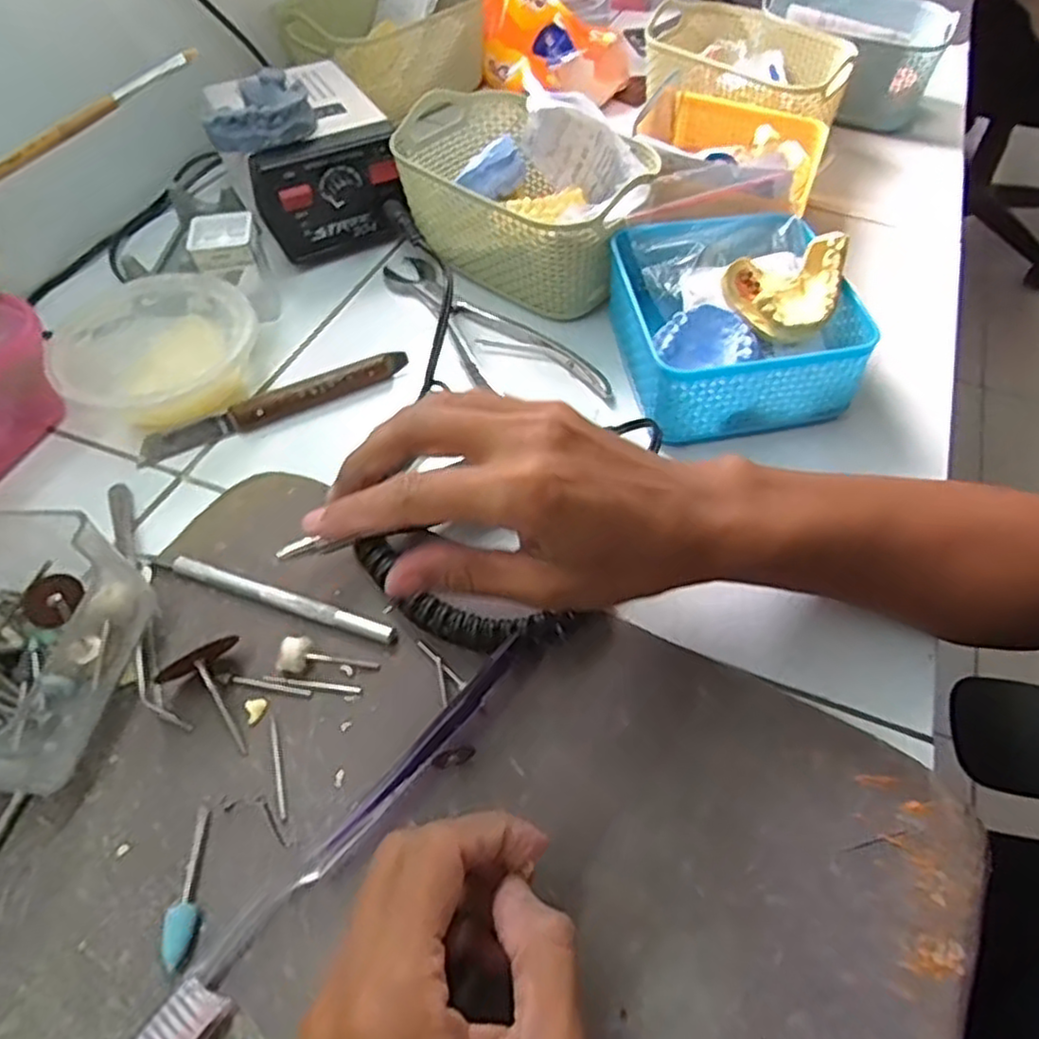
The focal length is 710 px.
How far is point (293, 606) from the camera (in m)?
0.334
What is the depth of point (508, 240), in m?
0.446
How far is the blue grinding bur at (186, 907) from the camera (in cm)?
26.2
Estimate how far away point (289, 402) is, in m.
0.408
